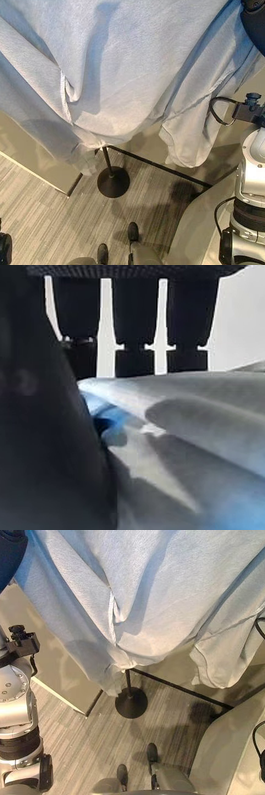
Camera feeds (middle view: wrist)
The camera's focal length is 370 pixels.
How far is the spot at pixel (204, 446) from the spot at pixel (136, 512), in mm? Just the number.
23

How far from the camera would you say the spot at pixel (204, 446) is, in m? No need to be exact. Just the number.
0.09

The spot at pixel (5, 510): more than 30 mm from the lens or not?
Yes

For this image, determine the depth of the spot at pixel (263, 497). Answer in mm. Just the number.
79

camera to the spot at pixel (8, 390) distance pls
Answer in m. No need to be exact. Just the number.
0.06

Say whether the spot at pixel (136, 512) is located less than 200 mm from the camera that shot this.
Yes

